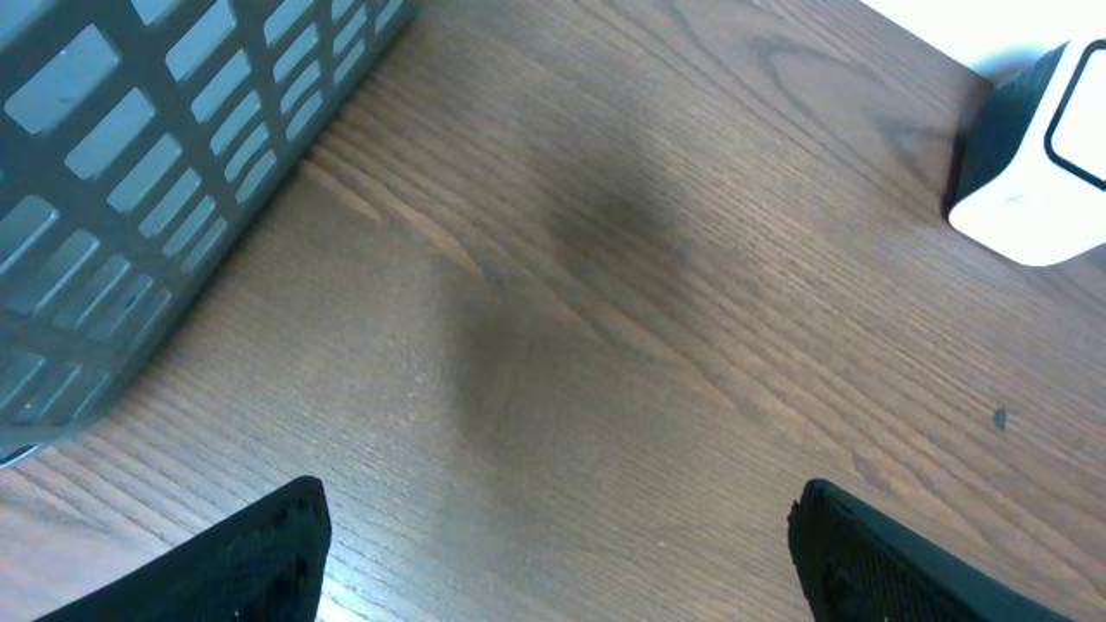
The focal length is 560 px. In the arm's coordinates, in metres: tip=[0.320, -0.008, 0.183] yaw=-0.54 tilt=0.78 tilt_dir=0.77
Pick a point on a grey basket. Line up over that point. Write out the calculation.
Grey basket: pixel (170, 95)
Where the gripper would land: (453, 490)
Gap right in the picture: about -0.097 m
Gap up in the picture: about 0.107 m
Picture right, in the arm's axes = (cos(yaw), sin(yaw)) = (cos(-0.54), sin(-0.54)) = (0.858, -0.514)
Picture up, in the arm's axes = (-sin(yaw), cos(yaw)) = (0.514, 0.858)
Move = gap right * picture right + gap up * picture up = -0.097 * (0.858, -0.514) + 0.107 * (0.514, 0.858) = (-0.028, 0.142) m
New position = tip + move = (0.320, -0.008) + (-0.028, 0.142) = (0.292, 0.134) m
Distance to move = sqrt((-0.028)^2 + 0.142^2) = 0.145 m
Already lined up (within 0.02 m)? 0.145 >= 0.02, so no
